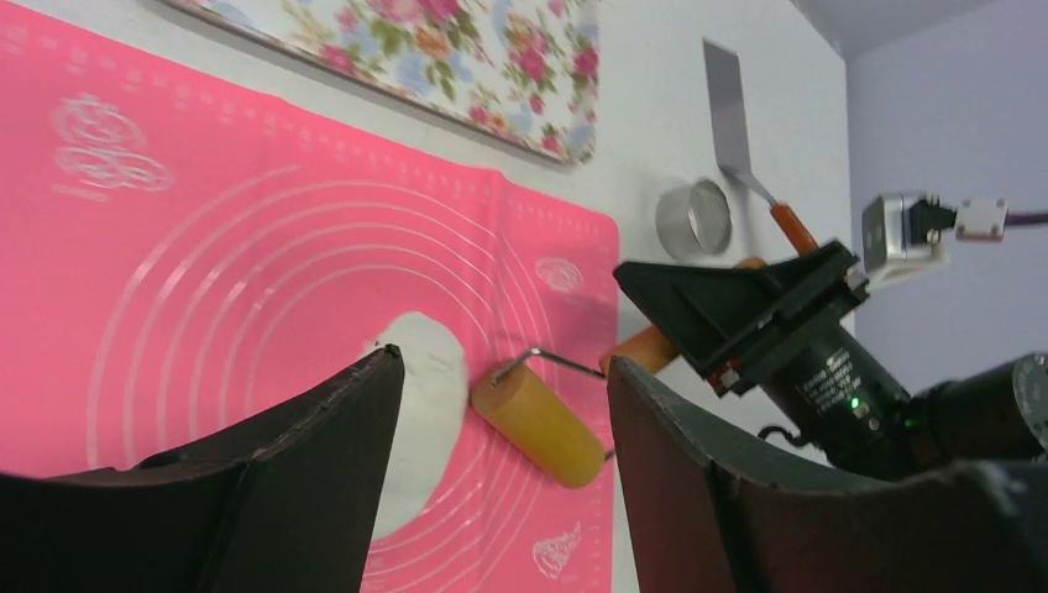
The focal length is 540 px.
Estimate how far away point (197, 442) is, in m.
0.08
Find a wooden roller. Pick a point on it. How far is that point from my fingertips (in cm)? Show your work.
Where the fingertips would meet: at (502, 363), depth: about 14.9 cm
Wooden roller: at (518, 404), depth: about 31.9 cm
Ahead = object depth - fingertip depth = 31.9 - 14.9 = 17.0 cm
Right of the fingertips: about 0.4 cm
Down from the fingertips: about 4.3 cm
Total distance = sqrt(ahead^2 + right^2 + down^2) = sqrt(17.0^2 + 0.4^2 + 4.3^2) = 17.5 cm
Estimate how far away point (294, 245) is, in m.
0.28
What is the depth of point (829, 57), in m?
0.78
